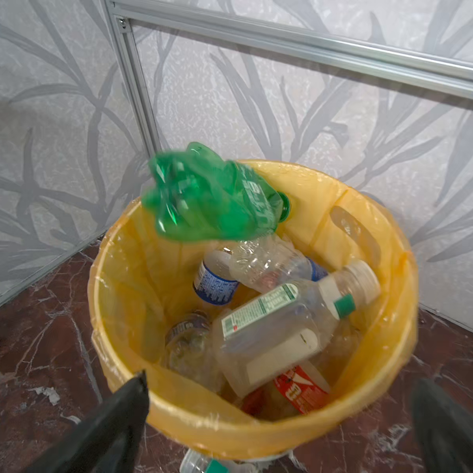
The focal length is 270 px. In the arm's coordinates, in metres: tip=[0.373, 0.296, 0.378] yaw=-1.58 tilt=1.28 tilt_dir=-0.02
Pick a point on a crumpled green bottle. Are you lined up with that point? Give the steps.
Crumpled green bottle: pixel (209, 196)
Spot straight below the gripper: (268, 442)
Error right in the image ≈ -0.058 m
Error up in the image ≈ 0.177 m
Image right, in the arm's axes = (cos(yaw), sin(yaw)) = (cos(-1.58), sin(-1.58)) = (-0.009, -1.000)
Image up, in the arm's axes = (-sin(yaw), cos(yaw)) = (1.000, -0.009)
Move = error right × image right + error up × image up = -0.058 × (-0.009, -1.000) + 0.177 × (1.000, -0.009) = (0.178, 0.056) m
Target = tip + move = (0.373, 0.296) + (0.178, 0.056) = (0.551, 0.352) m
Distance to move = √(0.178² + 0.056²) = 0.187 m
Lined up (within 0.02 m)? 0.187 ≥ 0.02, so no
